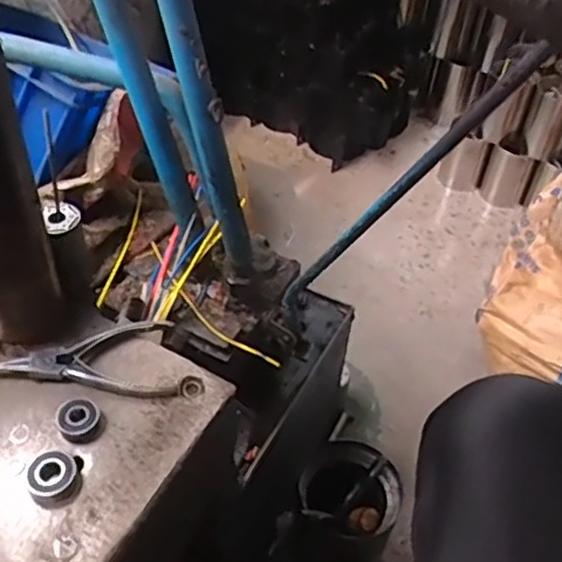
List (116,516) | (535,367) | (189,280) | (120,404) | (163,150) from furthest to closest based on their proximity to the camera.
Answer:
(535,367) → (189,280) → (163,150) → (120,404) → (116,516)

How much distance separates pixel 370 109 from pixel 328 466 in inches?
31.07

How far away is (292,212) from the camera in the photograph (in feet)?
4.463

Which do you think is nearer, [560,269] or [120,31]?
[120,31]

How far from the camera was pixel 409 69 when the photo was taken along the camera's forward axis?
156.4 cm

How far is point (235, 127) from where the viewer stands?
5.029 feet

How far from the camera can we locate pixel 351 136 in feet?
4.743

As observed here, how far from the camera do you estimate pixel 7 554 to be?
44.0cm

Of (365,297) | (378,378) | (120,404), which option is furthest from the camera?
(365,297)

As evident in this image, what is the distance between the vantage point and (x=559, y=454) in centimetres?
50.5

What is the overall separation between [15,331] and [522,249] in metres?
0.781

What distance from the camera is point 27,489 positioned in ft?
1.530

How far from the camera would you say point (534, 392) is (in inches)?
20.22

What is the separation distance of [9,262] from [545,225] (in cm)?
80.6

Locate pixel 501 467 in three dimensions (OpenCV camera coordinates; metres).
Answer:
(0.160, 0.135, 0.502)

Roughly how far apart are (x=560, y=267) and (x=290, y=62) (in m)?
0.707

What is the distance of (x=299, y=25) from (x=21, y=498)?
3.749ft

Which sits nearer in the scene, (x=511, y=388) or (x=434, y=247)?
(x=511, y=388)

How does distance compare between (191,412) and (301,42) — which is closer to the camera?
(191,412)

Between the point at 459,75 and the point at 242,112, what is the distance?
19.54 inches

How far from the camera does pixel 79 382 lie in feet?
1.730

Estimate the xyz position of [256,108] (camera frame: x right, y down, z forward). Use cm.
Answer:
(-5.5, -39.3, 154.8)

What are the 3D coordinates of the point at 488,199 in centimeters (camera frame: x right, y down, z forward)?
(43.6, -17.1, 144.4)
